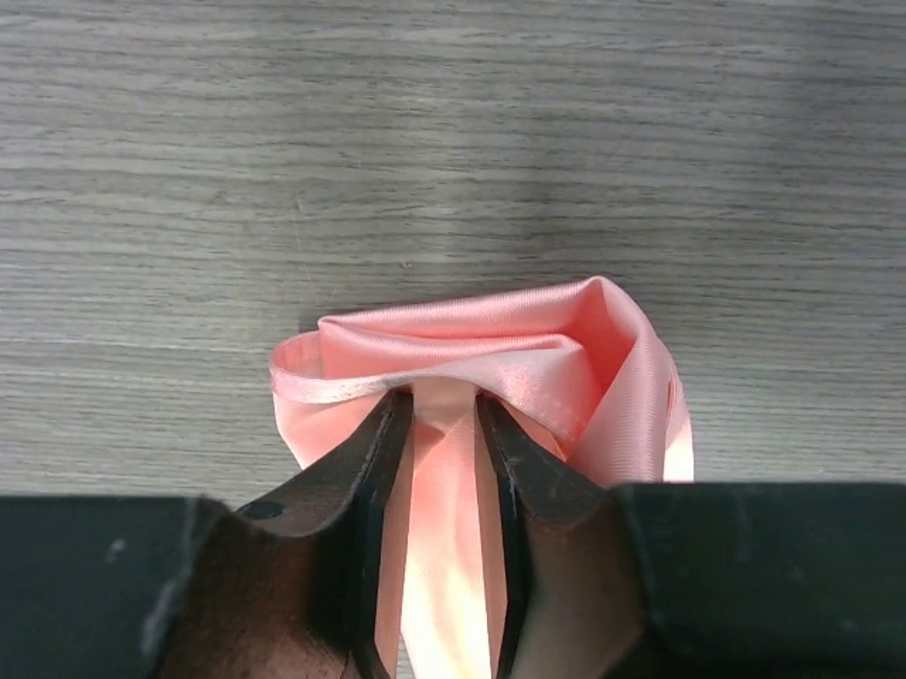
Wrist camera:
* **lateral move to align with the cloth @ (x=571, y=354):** 0.032 m right.
